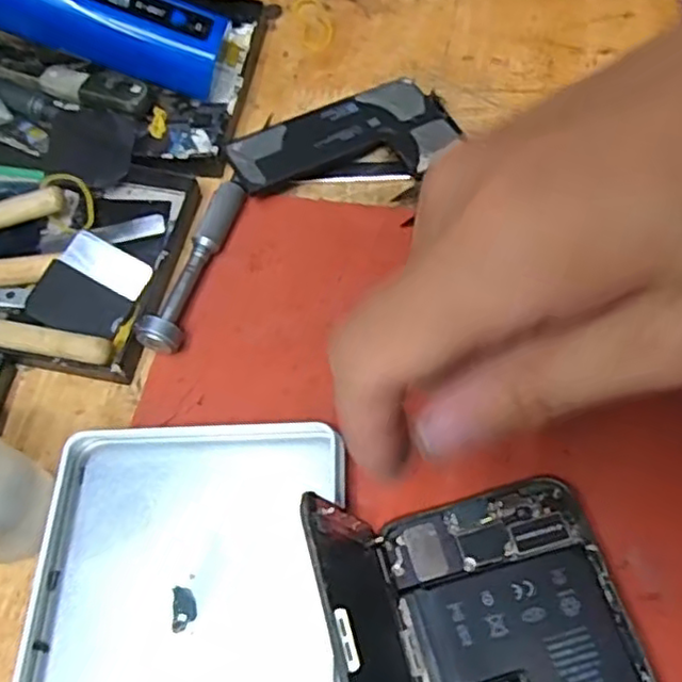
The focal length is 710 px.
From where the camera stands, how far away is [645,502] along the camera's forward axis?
241mm

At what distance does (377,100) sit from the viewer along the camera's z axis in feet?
1.08

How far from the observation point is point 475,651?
221mm

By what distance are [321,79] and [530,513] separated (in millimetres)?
229

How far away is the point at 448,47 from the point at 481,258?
0.25 metres

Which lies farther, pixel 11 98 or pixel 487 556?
pixel 11 98

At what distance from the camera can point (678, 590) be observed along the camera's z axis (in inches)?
9.02

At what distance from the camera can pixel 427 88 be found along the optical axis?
1.120ft

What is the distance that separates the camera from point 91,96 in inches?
13.24

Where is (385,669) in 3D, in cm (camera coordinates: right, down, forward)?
(1.3, 9.9, 21.3)

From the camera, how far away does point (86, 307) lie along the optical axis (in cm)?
28.7

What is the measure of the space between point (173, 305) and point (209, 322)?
17mm

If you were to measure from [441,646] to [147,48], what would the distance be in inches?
10.83

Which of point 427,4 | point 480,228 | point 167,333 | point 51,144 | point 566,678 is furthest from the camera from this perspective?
point 427,4

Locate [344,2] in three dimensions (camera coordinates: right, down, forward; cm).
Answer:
(0.2, -17.8, 37.3)

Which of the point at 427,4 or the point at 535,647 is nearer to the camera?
the point at 535,647

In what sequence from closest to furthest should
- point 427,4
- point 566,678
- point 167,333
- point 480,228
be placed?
point 480,228, point 566,678, point 167,333, point 427,4

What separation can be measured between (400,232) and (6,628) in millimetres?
210

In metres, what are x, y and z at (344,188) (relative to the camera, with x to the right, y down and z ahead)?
(0.002, -0.069, 0.320)

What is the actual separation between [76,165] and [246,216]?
0.08 metres

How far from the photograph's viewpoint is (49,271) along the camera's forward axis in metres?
0.29

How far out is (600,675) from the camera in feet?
0.70

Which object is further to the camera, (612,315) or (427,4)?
(427,4)
